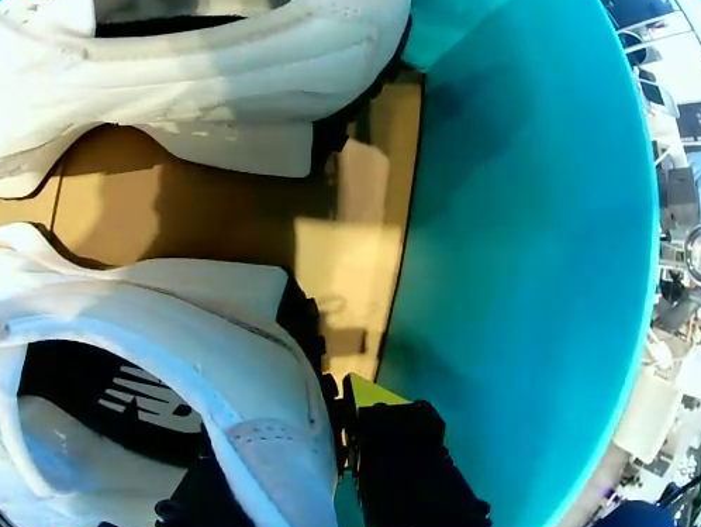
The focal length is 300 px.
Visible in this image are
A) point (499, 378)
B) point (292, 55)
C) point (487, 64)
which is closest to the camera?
point (292, 55)

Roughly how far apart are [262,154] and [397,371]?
128 millimetres

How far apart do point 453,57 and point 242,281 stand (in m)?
0.166

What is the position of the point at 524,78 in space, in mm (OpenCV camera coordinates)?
(72, -73, 87)

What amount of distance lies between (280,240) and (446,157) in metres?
0.096

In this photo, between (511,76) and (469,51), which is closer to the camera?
(511,76)

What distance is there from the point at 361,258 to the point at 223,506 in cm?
13.4

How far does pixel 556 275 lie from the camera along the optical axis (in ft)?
0.246

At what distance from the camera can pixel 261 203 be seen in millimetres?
144

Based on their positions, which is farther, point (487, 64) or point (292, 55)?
point (487, 64)

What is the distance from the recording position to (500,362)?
0.089 metres

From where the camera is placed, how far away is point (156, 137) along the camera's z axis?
10.8cm

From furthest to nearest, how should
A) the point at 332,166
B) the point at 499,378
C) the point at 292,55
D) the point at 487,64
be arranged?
the point at 332,166
the point at 487,64
the point at 499,378
the point at 292,55

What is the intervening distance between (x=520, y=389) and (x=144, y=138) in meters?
0.200

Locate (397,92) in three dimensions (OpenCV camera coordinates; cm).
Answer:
(3.1, -10.6, 16.3)

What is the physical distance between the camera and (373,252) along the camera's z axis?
0.164m

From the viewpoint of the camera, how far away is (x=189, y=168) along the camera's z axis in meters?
0.131

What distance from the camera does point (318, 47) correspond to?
61 mm

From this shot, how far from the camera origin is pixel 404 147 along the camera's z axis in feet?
0.546

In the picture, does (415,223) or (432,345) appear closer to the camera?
(432,345)

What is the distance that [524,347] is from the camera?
0.267ft

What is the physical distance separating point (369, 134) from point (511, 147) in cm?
8.6

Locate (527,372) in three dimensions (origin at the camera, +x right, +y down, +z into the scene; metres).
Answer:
(0.056, 0.034, 0.077)
